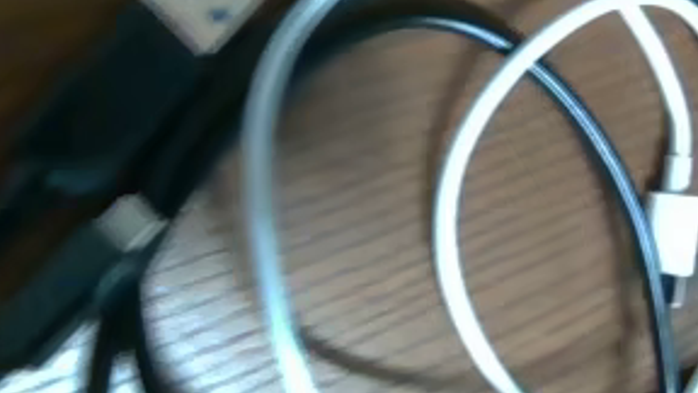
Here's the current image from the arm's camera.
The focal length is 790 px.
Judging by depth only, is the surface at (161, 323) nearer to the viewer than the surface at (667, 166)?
yes
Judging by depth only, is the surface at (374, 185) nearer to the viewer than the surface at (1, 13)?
no
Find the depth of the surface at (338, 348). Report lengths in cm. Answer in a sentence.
The surface at (338, 348) is at a depth of 14 cm.
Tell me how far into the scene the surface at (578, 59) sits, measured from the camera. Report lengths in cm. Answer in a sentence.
The surface at (578, 59) has a depth from the camera of 15 cm.
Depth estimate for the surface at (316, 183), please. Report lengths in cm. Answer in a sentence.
The surface at (316, 183) is at a depth of 13 cm.
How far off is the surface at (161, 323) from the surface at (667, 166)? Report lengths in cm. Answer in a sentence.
The surface at (667, 166) and the surface at (161, 323) sit about 11 cm from each other.
